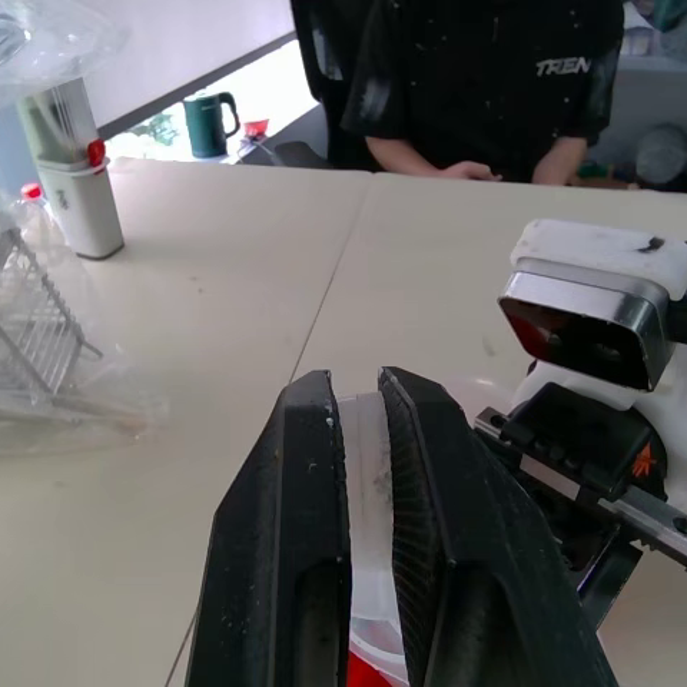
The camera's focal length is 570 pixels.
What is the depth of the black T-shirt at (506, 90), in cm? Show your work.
True size ≈ 44.8 cm
Opposite edges: (352, 90), (611, 90)
Size in the image = 611 - 352 = 259 px
Depth = focal length × true size / size in the image = 570 × 44.8 / 259 = 98.6 cm
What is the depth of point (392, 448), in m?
0.085
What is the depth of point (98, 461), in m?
0.377
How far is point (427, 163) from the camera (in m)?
1.036
